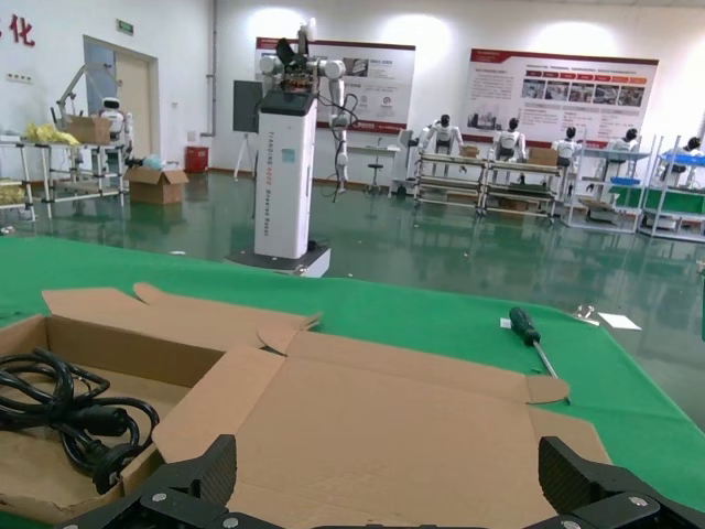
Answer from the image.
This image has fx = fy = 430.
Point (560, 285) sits 348.8 cm from the camera.
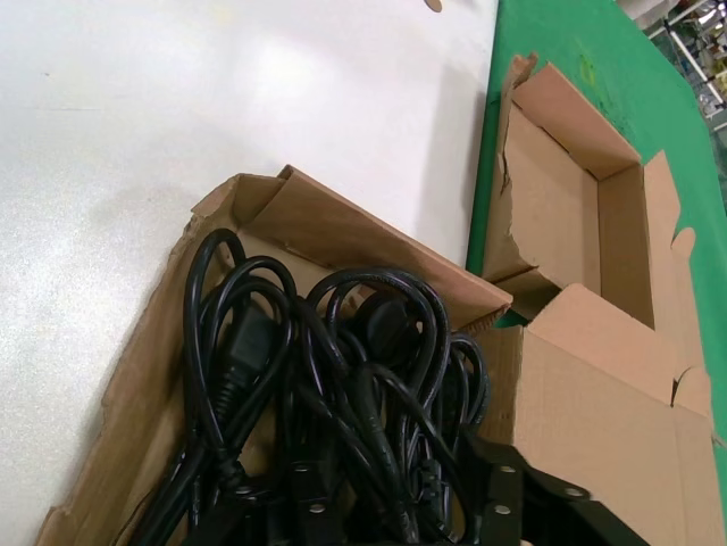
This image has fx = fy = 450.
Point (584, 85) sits 60.8 cm from the camera.
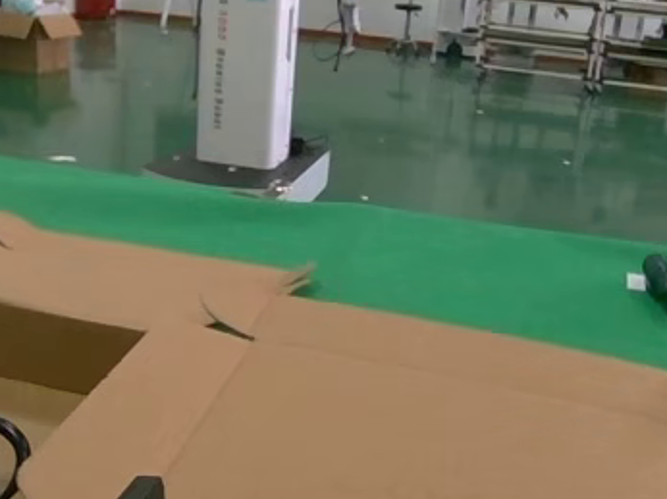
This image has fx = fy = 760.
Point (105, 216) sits 76.5 cm from the camera.
